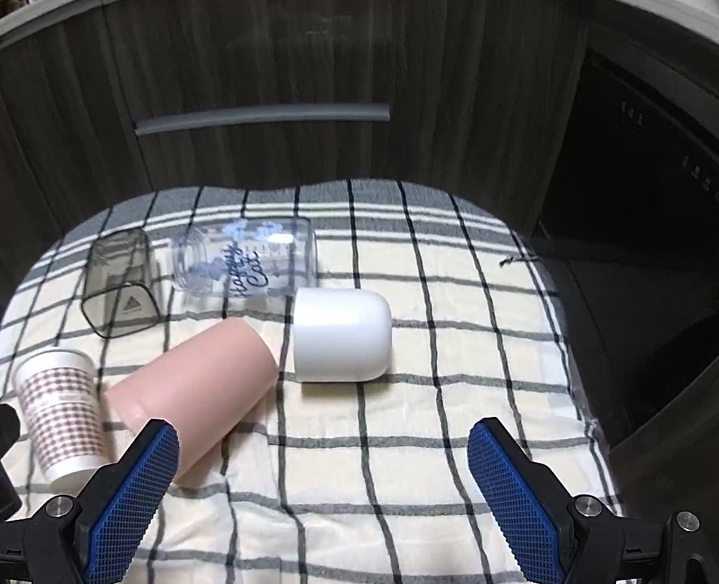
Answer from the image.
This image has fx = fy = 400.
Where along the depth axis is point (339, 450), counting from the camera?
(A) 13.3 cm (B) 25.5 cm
(B) 25.5 cm
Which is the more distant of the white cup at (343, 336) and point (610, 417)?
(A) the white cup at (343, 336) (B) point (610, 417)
(B) point (610, 417)
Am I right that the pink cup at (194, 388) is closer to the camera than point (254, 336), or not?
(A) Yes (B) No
(A) Yes
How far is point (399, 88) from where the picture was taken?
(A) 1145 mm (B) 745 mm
(B) 745 mm
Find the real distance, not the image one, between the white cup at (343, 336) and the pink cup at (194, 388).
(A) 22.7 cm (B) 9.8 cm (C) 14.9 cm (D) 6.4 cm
(B) 9.8 cm
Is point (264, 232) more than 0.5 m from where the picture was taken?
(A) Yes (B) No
(B) No
